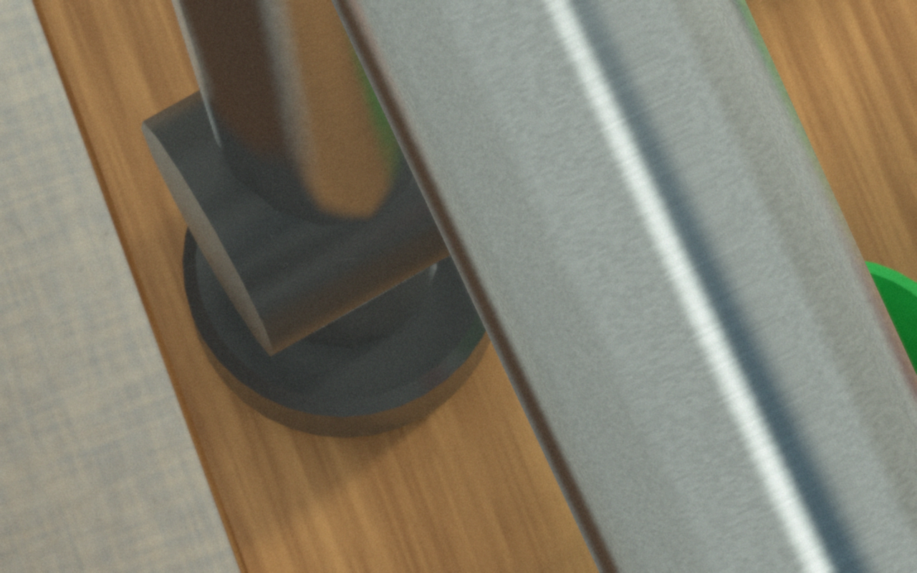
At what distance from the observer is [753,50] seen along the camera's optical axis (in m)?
0.453

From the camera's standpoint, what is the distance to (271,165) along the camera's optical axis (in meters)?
0.785

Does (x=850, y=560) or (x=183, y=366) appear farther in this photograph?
(x=183, y=366)

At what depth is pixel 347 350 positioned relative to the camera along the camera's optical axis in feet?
3.020

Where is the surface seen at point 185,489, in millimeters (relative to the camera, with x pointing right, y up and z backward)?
(-147, -109, -1784)

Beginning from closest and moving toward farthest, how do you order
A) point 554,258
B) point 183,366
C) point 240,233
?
point 554,258 < point 240,233 < point 183,366

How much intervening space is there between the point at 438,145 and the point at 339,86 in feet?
0.982

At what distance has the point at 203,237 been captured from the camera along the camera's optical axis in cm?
84.7

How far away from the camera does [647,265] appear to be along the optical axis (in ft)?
1.444

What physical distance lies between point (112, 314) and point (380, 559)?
0.886 meters

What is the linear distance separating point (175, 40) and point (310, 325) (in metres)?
0.176

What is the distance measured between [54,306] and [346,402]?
2.995 ft

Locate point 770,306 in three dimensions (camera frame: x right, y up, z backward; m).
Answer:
(0.042, -0.003, -0.442)

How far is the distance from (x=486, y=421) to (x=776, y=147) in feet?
1.667

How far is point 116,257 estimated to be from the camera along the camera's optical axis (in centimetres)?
181.8

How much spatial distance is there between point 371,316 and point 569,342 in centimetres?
45.0

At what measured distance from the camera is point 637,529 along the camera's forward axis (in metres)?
0.451

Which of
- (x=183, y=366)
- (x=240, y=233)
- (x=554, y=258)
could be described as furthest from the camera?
(x=183, y=366)

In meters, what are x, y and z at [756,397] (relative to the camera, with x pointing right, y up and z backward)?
(0.040, -0.015, -0.442)

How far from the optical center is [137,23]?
0.982 m

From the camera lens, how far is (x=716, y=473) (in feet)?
1.455

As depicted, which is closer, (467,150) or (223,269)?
(467,150)
